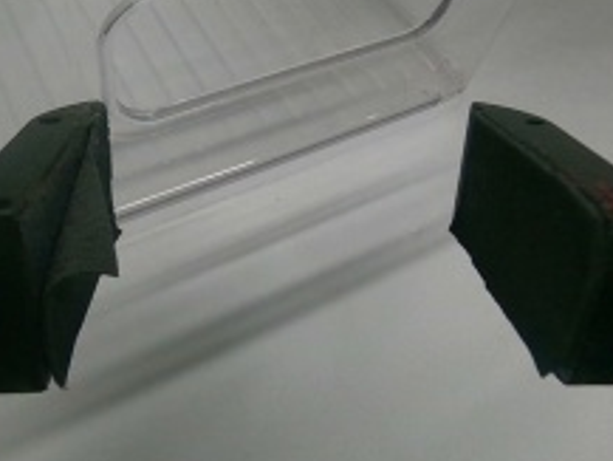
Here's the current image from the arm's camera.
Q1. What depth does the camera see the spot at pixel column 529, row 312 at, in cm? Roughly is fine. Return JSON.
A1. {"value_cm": 10}

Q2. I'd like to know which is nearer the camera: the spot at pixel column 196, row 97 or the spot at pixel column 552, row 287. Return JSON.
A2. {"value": "spot at pixel column 552, row 287"}

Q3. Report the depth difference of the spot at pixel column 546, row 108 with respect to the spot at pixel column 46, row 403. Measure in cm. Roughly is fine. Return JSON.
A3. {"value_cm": 8}

